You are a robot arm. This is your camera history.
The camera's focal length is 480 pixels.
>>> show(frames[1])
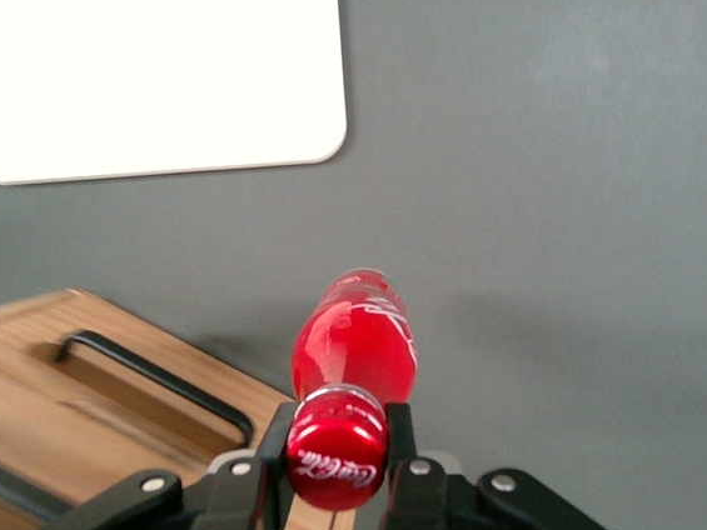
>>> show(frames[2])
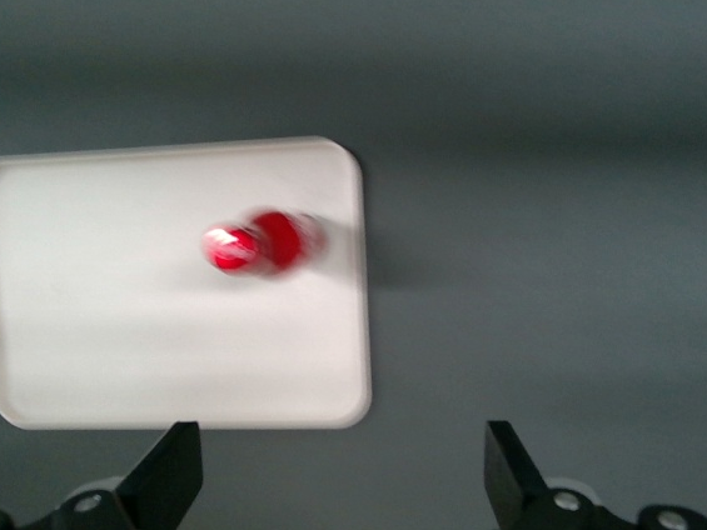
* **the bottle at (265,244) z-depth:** 29.4 cm.
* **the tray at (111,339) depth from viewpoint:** 47.0 cm.
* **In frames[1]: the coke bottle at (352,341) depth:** 19.6 cm.
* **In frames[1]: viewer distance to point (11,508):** 24.3 cm.
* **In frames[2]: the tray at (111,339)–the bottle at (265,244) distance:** 26.5 cm.
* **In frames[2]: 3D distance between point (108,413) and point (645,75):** 58.7 cm.
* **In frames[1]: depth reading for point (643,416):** 47.8 cm.
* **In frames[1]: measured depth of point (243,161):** 45.9 cm.
